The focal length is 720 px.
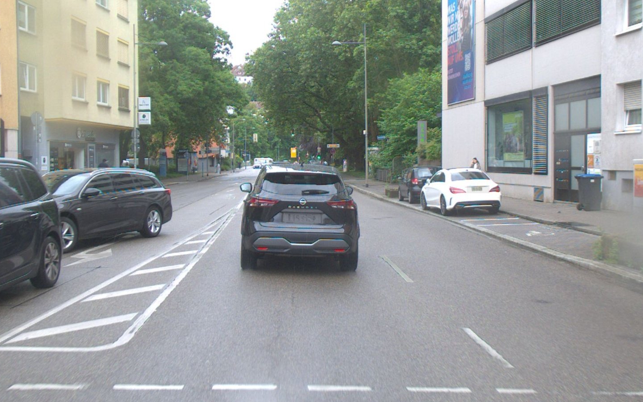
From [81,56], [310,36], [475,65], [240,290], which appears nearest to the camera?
[240,290]

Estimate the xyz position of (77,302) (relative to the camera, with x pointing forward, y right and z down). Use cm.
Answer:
(911, -309, 123)

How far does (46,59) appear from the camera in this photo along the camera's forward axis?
3755 cm

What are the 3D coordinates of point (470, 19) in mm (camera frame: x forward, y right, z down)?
(33945, 7057, -8219)

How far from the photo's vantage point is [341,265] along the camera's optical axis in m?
10.3

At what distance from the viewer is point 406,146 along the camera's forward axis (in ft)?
166

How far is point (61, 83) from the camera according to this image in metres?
37.6

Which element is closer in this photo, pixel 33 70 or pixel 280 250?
pixel 280 250

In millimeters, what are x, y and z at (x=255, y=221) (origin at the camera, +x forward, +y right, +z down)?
(10097, -930, 273)

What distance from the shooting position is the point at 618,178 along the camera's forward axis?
21.5 metres

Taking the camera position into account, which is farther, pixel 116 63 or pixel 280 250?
pixel 116 63

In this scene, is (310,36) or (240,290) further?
(310,36)

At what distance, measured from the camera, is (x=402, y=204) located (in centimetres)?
2924

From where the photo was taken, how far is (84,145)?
141ft

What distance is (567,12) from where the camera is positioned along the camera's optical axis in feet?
80.4

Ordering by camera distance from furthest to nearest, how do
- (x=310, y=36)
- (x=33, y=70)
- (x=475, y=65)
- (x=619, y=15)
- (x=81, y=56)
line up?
(x=310, y=36)
(x=81, y=56)
(x=33, y=70)
(x=475, y=65)
(x=619, y=15)

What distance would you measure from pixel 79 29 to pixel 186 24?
3059 cm

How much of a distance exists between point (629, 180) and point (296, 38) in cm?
5148

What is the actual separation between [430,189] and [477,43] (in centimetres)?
1112

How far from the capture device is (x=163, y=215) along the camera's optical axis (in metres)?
15.9

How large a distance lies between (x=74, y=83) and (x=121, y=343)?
117 ft

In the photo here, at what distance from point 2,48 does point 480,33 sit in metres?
22.2

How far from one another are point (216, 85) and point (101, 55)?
75.3ft
